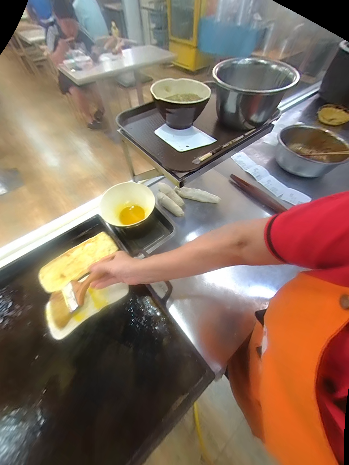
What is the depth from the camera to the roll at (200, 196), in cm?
64.2
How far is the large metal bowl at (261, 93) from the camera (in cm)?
42.2
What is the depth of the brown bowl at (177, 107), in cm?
42.6
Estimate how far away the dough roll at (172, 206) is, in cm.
61.9
